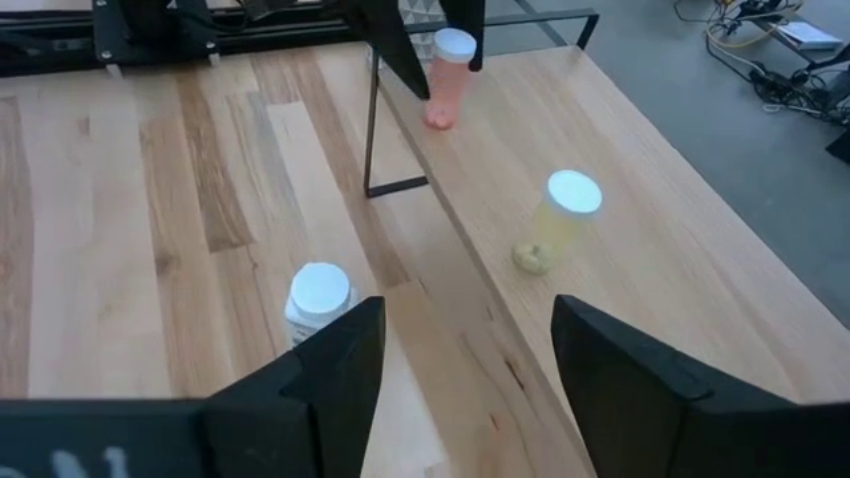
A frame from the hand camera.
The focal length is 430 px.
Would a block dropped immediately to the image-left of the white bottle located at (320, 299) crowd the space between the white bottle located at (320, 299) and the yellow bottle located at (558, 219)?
no
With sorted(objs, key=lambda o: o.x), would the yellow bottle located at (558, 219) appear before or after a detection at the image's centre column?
after
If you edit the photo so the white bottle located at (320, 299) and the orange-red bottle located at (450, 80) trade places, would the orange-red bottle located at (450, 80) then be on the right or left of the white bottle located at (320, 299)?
left
